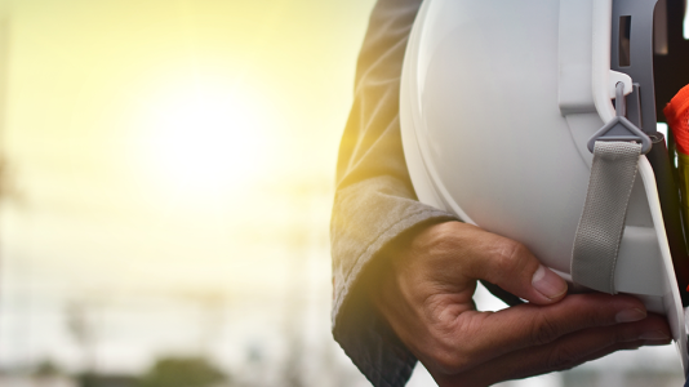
Judging from the image, how far is the white hard hat located at [563, 74] from the spot at pixel [641, 272]? Tell me briefly. -> I'd say 117 mm.
Compute the depth of the chin strap located at [604, 214] in camera coordinates. Tell me briefly. -> That's 442 mm.
The white hard hat located at [563, 74] is how far from the camera? Tell me briefly. -> 446 mm.
Checking: how far is the chin strap located at [604, 214] from the strap buckle located at [621, 127]? Tell me briefly. -> ~49 mm
